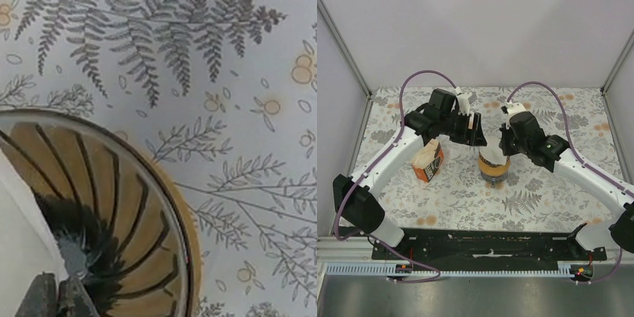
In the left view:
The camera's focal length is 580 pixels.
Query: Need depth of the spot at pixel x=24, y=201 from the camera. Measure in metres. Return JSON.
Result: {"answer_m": 0.150}
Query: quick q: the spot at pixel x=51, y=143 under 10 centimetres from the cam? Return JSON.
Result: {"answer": false}
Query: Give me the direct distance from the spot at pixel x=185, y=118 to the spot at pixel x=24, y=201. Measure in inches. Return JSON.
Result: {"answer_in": 8.2}
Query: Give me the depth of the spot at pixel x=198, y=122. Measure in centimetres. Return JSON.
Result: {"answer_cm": 34.7}
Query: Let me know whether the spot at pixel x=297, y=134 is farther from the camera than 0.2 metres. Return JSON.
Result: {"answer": true}
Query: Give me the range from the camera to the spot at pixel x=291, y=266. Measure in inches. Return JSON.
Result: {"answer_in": 13.2}
